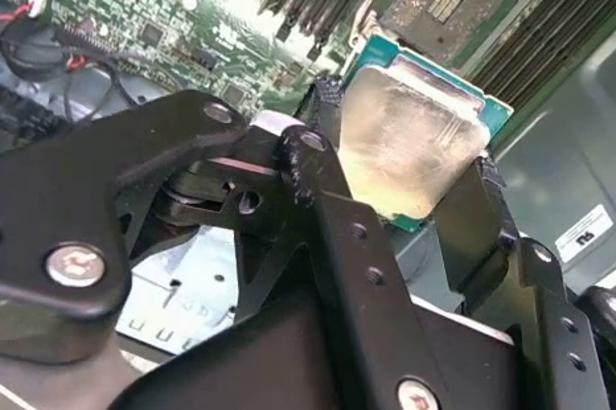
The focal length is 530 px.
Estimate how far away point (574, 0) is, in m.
0.293
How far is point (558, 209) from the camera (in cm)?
27.4
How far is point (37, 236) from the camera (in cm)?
6.1
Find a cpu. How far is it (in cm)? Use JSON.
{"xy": [409, 147], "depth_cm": 14.6}
